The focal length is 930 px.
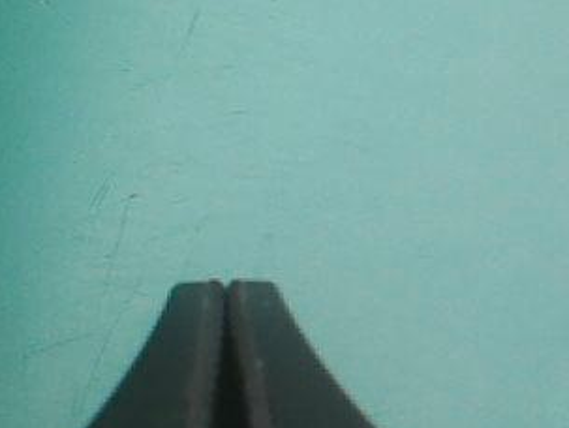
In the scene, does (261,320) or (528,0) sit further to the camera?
(528,0)

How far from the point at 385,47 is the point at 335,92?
0.102 ft

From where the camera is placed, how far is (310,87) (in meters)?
0.402

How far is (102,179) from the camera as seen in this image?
386mm

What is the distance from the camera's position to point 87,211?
0.383 m

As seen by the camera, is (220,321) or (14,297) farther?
(14,297)

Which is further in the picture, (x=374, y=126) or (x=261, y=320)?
(x=374, y=126)

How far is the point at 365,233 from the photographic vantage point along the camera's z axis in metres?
0.394

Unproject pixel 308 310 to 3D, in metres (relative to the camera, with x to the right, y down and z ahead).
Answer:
(0.010, 0.039, 0.386)

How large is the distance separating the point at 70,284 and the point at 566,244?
20.5 centimetres

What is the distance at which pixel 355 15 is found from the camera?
40.9cm

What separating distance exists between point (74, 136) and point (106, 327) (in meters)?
0.081

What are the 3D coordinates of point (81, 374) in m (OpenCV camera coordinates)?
(-0.081, 0.063, 0.374)

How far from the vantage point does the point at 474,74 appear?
0.409m

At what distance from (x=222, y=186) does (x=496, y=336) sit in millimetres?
126

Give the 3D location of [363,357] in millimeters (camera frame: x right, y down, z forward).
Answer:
(31, 57, 385)

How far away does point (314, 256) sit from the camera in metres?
0.390

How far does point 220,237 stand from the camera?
15.26 inches

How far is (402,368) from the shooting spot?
0.386m

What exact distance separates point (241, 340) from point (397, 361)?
291 mm

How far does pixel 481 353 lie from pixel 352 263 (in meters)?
0.061
